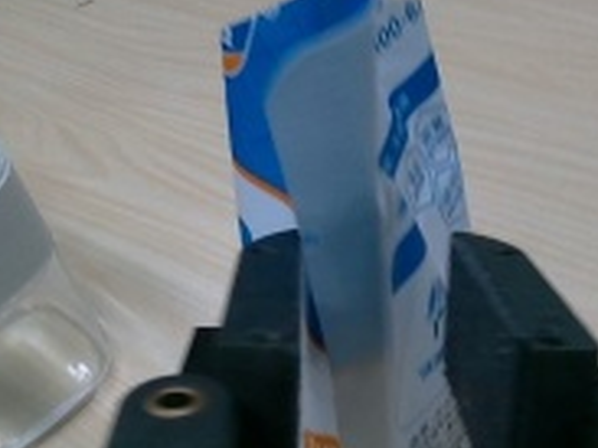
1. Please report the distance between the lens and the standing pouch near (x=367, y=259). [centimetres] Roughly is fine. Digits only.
10
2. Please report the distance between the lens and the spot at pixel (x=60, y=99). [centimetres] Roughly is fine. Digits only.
46
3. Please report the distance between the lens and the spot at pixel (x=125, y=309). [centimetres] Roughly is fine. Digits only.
31
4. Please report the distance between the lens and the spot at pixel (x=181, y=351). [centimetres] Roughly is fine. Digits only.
29
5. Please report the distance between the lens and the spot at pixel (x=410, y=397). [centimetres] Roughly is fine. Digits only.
12
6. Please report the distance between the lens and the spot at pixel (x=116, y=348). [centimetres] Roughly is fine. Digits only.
30
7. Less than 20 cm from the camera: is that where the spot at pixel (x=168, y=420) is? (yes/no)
yes
